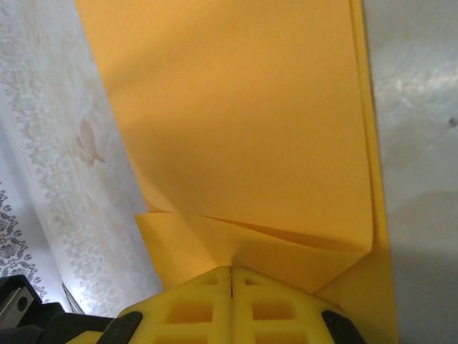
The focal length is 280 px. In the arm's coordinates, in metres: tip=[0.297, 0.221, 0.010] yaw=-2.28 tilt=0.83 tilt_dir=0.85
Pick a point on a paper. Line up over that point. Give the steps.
Paper: pixel (236, 122)
Spot straight below the gripper: (235, 278)
Error right in the image ≈ 0.000 m
Error up in the image ≈ 0.054 m
Image right, in the arm's axes = (cos(yaw), sin(yaw)) = (cos(-2.28), sin(-2.28)) = (-0.651, -0.759)
Image up, in the arm's axes = (-sin(yaw), cos(yaw)) = (0.759, -0.651)
Move = error right * image right + error up * image up = 0.000 * (-0.651, -0.759) + 0.054 * (0.759, -0.651) = (0.041, -0.035) m
Target = tip + move = (0.297, 0.221) + (0.041, -0.035) = (0.338, 0.186) m
Distance to move = sqrt(0.041^2 + (-0.035)^2) = 0.054 m
Lined up already (within 0.02 m)? 0.054 >= 0.02, so no
